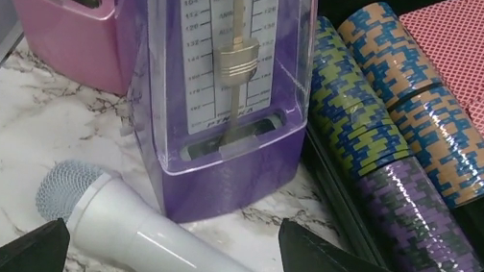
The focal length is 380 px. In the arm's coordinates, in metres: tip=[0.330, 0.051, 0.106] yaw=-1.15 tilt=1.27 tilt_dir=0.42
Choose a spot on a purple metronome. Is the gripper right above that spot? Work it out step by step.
Purple metronome: at (222, 16)
Spot straight below the gripper: (175, 260)
Error right in the image ~ 0.017 m
Error up in the image ~ 0.063 m
Image right, in the arm's axes = (cos(yaw), sin(yaw)) = (cos(-1.15), sin(-1.15)) = (0.408, -0.913)
Image up, in the arm's axes = (-sin(yaw), cos(yaw)) = (0.913, 0.408)
Move = error right * image right + error up * image up = 0.017 * (0.408, -0.913) + 0.063 * (0.913, 0.408) = (0.064, 0.010) m
New position = tip + move = (0.330, 0.051) + (0.064, 0.010) = (0.394, 0.061) m
Distance to move = sqrt(0.064**2 + 0.010**2) = 0.065 m
Lined up (within 0.02 m)? 0.065 >= 0.02, so no
